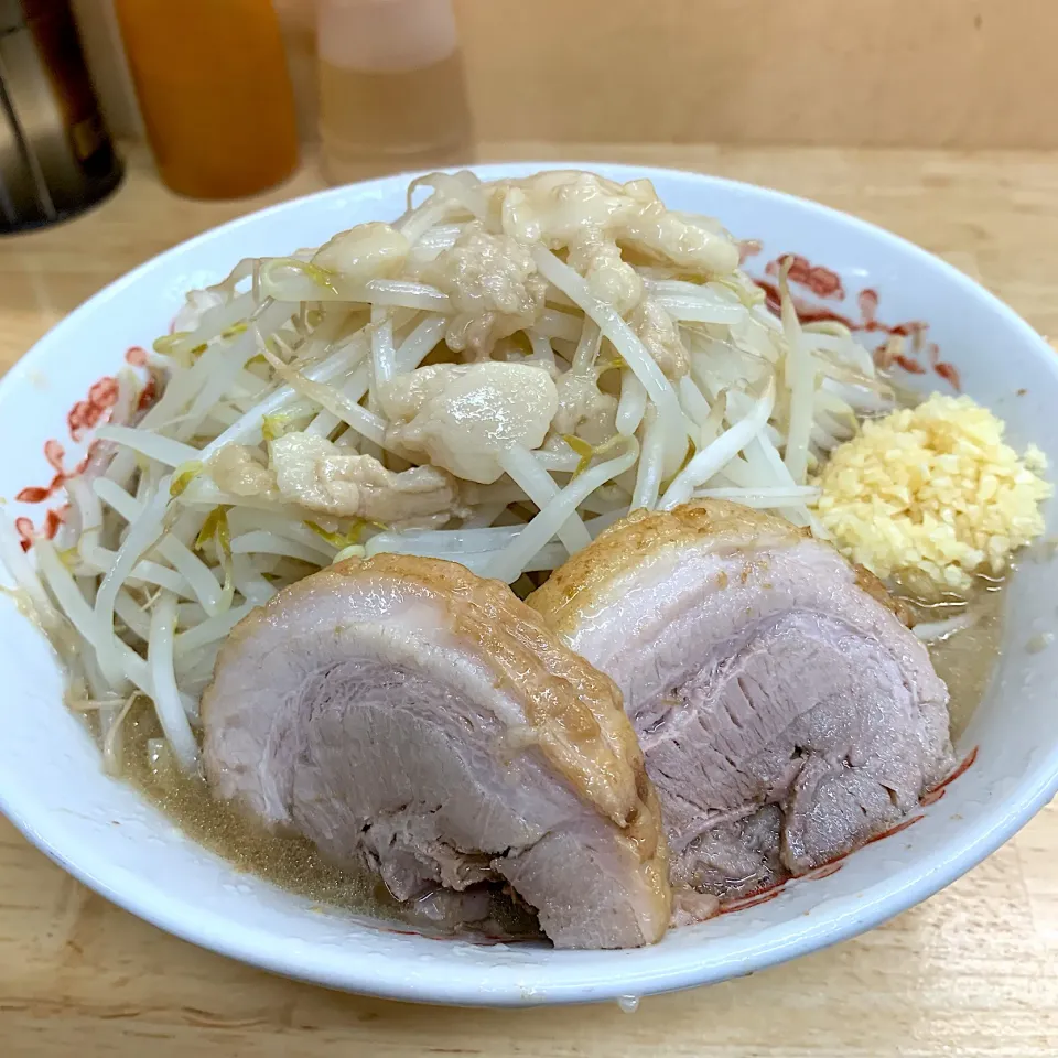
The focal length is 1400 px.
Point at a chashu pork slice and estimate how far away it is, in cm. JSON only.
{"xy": [441, 747], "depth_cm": 25.3}
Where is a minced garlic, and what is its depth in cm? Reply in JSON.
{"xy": [932, 494], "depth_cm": 31.8}
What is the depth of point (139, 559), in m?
0.307
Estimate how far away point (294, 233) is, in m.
0.377
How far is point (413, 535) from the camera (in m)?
0.298
